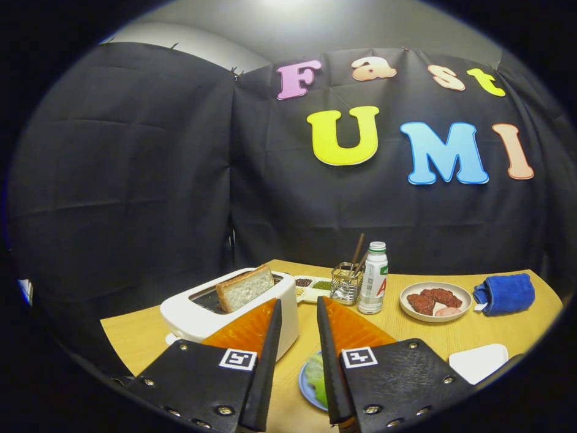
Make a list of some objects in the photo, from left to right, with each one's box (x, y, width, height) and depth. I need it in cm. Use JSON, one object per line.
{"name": "white toaster", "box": [160, 268, 139, 93], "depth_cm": 20.1}
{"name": "bread slice", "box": [216, 264, 58, 49], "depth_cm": 25.3}
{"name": "colorful foam letter", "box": [277, 60, 45, 40], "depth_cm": 83.9}
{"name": "white tray", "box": [293, 276, 38, 28], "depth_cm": 53.3}
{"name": "colorful foam letter", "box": [307, 106, 72, 60], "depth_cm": 80.3}
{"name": "metal wire basket", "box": [330, 262, 33, 44], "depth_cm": 50.9}
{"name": "white bottle", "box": [358, 242, 30, 72], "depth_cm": 42.1}
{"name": "colorful foam letter", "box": [400, 122, 89, 62], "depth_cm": 55.7}
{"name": "red meat patty", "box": [407, 294, 29, 22], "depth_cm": 39.2}
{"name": "red meat patty", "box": [420, 288, 42, 20], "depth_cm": 41.2}

